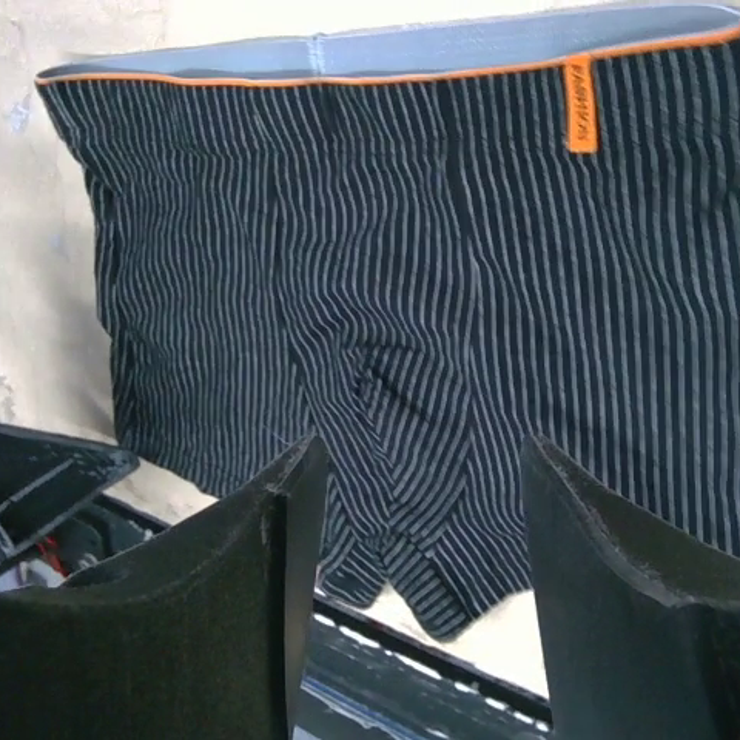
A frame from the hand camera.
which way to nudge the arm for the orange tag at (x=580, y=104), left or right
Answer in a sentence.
I'd say right.
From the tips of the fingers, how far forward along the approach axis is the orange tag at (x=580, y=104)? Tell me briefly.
4.7 inches forward.
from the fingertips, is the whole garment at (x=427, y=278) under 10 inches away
yes
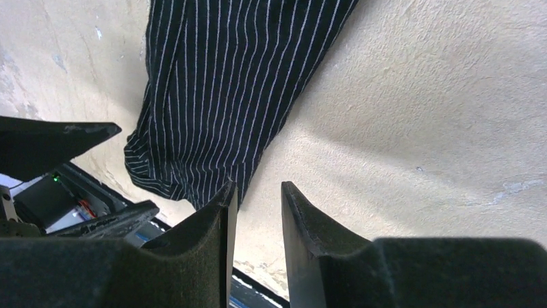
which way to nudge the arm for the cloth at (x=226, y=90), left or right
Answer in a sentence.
I'd say left.
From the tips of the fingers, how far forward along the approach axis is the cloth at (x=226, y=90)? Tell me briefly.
2.0 inches forward.
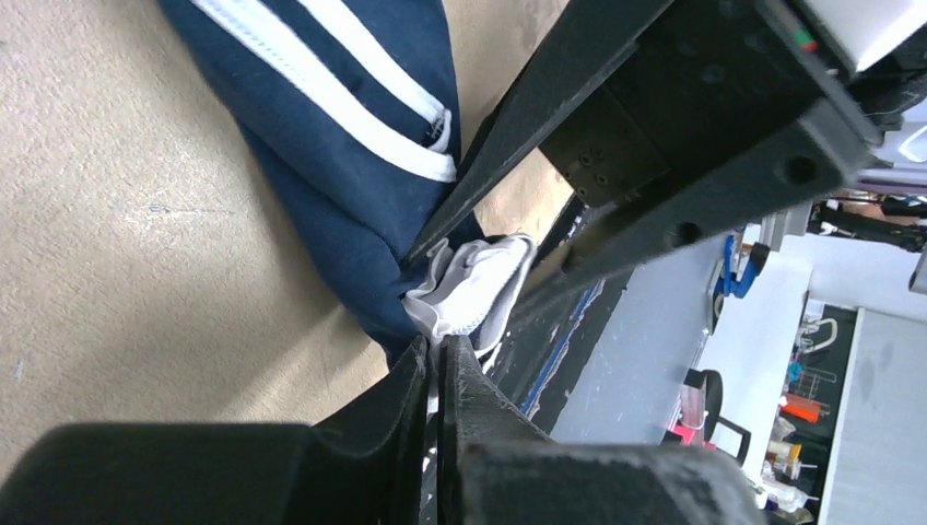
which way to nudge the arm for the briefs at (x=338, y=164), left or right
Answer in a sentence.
I'd say left.
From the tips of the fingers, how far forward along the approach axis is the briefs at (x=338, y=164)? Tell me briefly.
0.9 inches forward.
